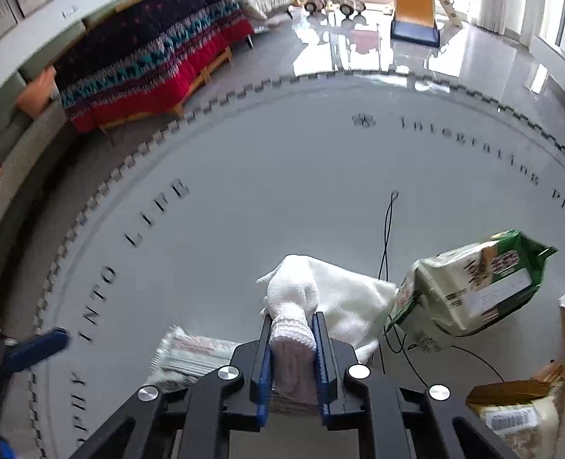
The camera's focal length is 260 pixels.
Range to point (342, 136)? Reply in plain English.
Roughly 23.2 centimeters from the viewpoint.
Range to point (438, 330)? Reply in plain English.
Roughly 10.0 centimeters from the viewpoint.
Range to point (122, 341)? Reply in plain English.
Roughly 17.0 centimeters from the viewpoint.
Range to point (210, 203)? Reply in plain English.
Roughly 22.1 centimeters from the viewpoint.
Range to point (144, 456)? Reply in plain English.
Roughly 3.8 centimeters from the viewpoint.
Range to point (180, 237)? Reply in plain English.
Roughly 21.0 centimeters from the viewpoint.
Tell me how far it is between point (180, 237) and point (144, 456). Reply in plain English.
Around 18.5 centimeters.
